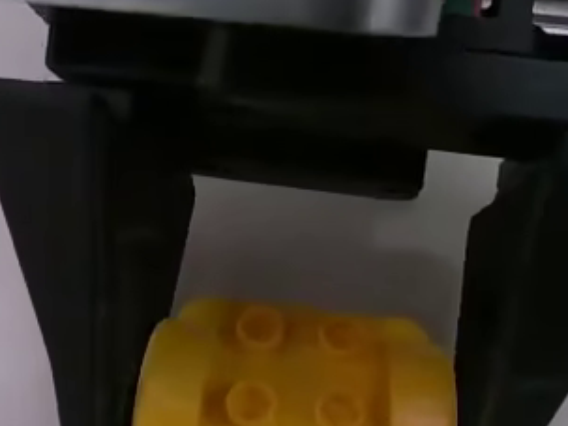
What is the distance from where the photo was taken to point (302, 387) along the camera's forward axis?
0.124 meters

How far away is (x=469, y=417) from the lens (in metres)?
0.112

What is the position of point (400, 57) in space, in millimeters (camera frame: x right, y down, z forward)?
(15, -19, 96)

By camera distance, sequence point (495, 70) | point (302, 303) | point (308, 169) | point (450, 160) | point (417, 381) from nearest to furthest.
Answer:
point (495, 70) < point (417, 381) < point (308, 169) < point (302, 303) < point (450, 160)

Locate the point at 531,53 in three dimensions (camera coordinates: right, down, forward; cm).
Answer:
(3.2, -2.0, 9.7)

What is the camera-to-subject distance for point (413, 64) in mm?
96

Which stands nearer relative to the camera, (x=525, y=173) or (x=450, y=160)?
(x=525, y=173)

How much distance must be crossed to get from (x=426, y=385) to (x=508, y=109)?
4.8 centimetres

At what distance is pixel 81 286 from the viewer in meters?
0.110

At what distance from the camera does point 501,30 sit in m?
0.097

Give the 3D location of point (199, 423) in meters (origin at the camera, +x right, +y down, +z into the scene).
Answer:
(-0.014, 0.035, 0.119)

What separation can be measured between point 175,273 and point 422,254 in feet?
0.200

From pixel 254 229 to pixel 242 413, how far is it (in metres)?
0.065

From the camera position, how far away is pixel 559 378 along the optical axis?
10.2 centimetres

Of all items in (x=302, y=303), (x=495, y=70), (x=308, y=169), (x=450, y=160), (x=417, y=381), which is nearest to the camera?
(x=495, y=70)

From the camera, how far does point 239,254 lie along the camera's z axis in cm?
17.4

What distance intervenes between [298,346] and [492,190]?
85mm

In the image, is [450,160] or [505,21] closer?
[505,21]

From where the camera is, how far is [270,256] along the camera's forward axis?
0.573 ft

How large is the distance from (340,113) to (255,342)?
0.045 metres

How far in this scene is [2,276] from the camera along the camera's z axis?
0.547ft

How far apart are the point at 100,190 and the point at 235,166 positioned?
0.041 metres

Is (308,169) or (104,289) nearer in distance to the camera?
(104,289)
